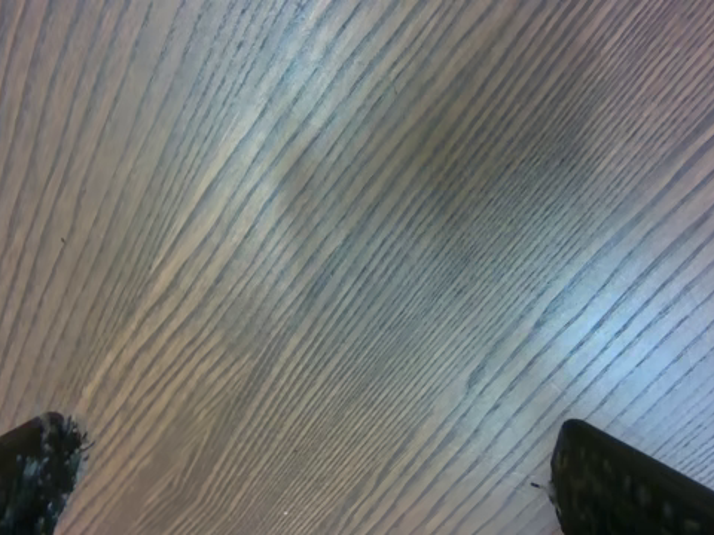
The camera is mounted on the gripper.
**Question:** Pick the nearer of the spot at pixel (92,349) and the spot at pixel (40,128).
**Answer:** The spot at pixel (40,128)

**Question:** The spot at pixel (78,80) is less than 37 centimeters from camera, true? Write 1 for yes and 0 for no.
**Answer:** 1

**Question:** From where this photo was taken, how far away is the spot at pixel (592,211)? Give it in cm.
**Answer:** 22.7 centimeters

